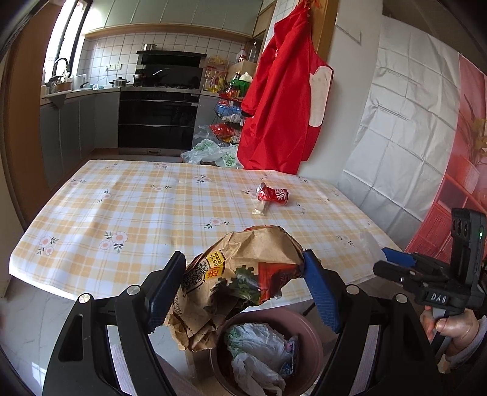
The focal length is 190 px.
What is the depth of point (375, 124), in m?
0.744
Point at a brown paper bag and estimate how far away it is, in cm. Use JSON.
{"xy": [247, 267], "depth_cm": 9.2}
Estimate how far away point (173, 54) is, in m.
1.673
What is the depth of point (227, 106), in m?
1.378
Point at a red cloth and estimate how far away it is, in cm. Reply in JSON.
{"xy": [278, 138], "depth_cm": 75.6}
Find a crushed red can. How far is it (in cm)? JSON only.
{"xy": [279, 196], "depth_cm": 58.8}
